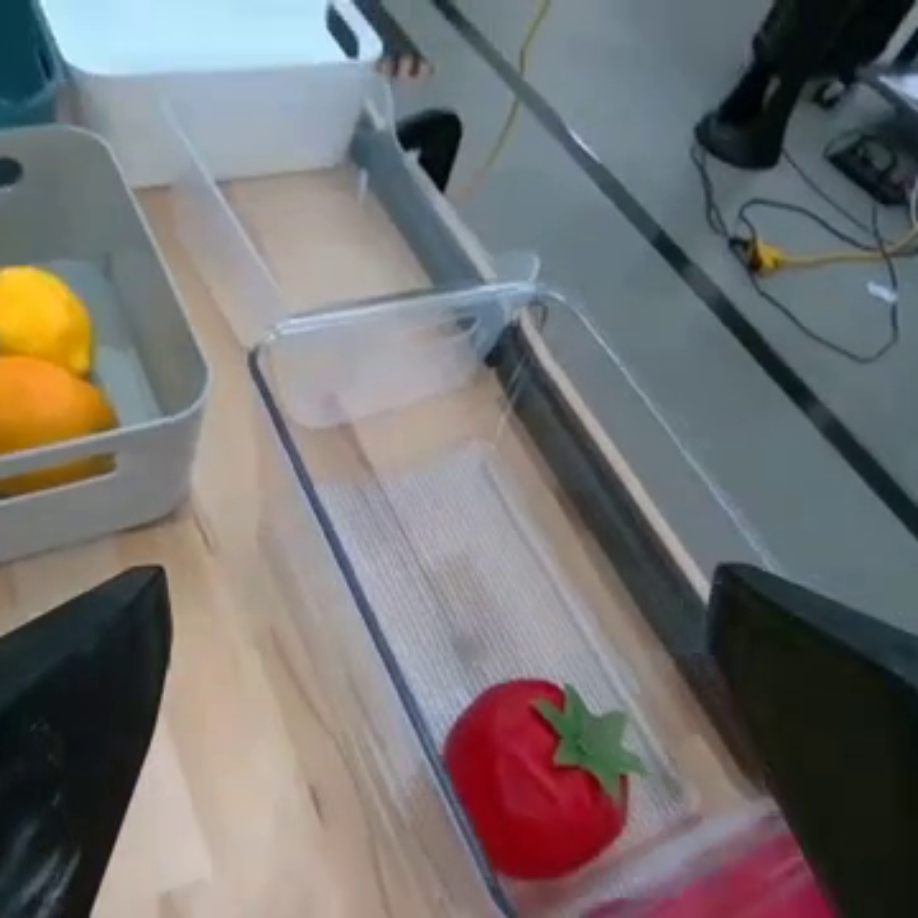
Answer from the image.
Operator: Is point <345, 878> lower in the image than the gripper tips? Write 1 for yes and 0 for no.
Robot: 1
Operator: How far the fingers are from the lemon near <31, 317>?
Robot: 330 millimeters
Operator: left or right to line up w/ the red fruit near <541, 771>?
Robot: right
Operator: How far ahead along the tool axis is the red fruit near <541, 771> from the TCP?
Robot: 129 millimeters
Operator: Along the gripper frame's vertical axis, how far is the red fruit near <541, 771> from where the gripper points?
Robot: down: 140 millimeters
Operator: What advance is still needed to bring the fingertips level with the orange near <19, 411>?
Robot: 228 millimeters
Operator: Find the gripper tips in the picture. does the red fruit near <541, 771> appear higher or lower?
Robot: lower
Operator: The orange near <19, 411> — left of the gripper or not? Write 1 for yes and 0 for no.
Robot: 1
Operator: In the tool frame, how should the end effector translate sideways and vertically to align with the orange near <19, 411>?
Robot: left: 151 millimeters; down: 45 millimeters
